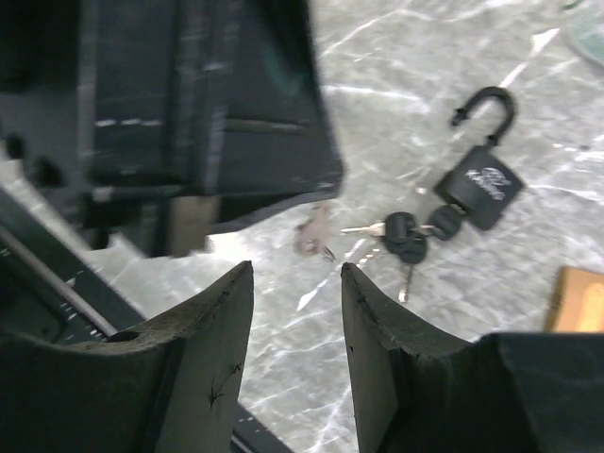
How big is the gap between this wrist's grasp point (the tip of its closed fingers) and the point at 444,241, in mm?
195

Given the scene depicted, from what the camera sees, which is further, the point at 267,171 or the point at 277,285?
the point at 277,285

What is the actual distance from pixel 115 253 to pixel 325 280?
19.6 centimetres

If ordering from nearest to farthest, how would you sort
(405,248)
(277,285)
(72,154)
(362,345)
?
1. (72,154)
2. (362,345)
3. (405,248)
4. (277,285)

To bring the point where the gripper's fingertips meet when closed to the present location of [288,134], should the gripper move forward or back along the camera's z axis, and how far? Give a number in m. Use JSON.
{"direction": "back", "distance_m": 0.042}

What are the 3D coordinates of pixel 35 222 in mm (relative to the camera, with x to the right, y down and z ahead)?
(-259, -2, 348)

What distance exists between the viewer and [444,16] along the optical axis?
0.32 metres

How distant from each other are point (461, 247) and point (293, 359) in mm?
180

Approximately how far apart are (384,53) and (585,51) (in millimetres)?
164

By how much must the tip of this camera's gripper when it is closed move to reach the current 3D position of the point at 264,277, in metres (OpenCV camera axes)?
(-0.035, 0.030, 0.187)

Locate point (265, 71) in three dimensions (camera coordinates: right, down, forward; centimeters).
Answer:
(-1.1, -3.9, 9.3)

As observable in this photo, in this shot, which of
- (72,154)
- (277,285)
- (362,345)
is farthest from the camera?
(277,285)

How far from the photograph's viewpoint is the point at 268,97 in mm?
97

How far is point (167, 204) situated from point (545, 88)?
355mm

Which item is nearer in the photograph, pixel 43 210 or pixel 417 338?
pixel 417 338

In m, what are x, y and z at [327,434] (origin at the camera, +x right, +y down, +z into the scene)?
(0.017, 0.194, 0.341)

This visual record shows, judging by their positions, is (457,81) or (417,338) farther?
(457,81)

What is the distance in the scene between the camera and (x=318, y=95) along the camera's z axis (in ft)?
0.36

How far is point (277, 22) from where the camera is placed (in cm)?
9.0

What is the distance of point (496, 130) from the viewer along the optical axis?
0.31 metres

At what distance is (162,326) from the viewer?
0.273 ft

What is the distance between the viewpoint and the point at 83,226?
2.47 inches

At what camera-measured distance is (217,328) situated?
0.09m

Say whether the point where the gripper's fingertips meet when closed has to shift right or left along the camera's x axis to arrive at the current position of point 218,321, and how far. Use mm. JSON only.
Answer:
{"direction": "left", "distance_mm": 18}

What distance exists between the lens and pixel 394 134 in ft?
1.06

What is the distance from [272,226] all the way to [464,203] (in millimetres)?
163

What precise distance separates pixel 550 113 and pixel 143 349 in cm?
36.4
